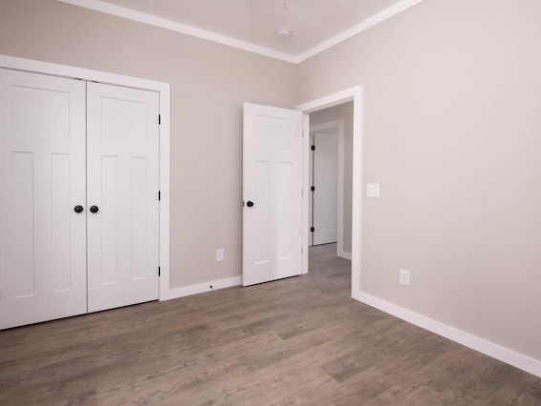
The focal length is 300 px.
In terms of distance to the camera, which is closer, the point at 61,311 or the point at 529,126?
the point at 529,126

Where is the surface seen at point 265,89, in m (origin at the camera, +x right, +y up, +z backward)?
(-0.07, 1.37, -3.61)

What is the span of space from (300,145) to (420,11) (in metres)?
1.73

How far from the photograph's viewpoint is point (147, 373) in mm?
1836

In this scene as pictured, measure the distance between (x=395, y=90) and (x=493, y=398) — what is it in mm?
2311

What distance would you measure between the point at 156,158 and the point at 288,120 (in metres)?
1.60

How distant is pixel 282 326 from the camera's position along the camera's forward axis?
8.14ft

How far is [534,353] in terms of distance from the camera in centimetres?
196

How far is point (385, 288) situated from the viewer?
2.85 m

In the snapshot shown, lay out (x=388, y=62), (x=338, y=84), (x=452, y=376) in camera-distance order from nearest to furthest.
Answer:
1. (x=452, y=376)
2. (x=388, y=62)
3. (x=338, y=84)

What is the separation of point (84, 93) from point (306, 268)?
3078mm

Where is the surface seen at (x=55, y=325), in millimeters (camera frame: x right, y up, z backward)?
(-1769, -1007, -2412)

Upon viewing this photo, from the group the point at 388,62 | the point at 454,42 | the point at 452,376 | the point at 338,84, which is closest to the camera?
the point at 452,376

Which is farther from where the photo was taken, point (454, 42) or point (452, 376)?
point (454, 42)

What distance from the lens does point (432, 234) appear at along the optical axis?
2.48 meters

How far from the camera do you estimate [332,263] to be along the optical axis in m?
4.52

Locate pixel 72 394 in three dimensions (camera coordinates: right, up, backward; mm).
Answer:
(-1097, -1059, -1629)

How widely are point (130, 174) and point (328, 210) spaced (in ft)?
13.6

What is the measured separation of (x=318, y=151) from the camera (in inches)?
231

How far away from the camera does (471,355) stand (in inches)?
84.3

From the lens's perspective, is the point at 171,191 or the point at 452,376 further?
the point at 171,191

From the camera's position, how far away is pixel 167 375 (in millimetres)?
1813

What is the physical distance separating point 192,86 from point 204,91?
130 millimetres
